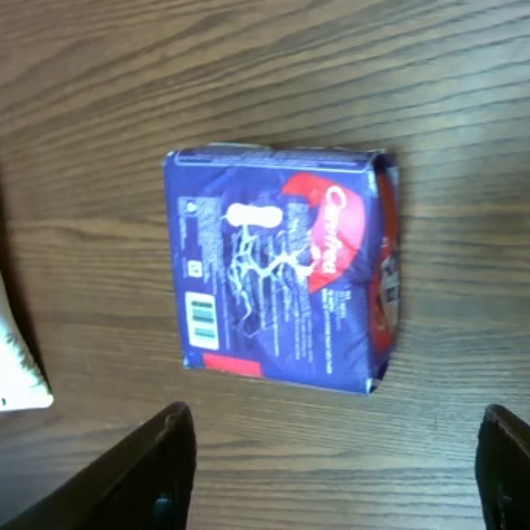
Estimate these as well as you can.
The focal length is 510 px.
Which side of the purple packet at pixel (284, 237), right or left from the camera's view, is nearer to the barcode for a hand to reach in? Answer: Left.
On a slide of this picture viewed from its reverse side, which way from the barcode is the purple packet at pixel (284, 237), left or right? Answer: Left.
